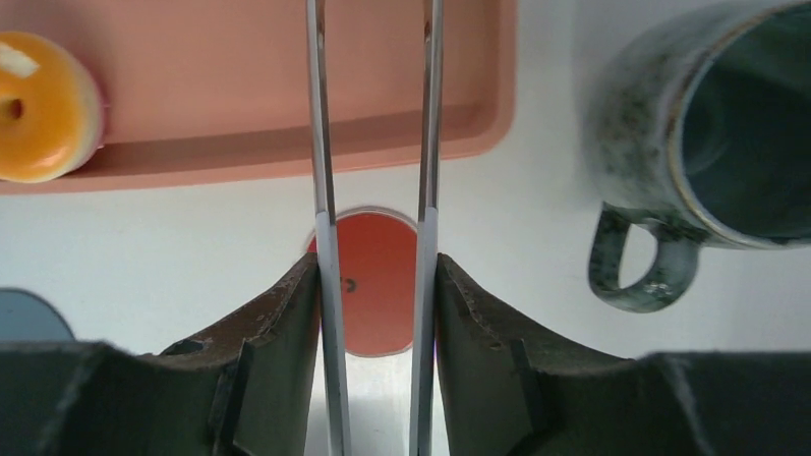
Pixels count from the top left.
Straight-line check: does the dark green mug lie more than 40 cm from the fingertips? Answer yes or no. no
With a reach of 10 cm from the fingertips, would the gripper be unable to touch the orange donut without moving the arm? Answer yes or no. yes
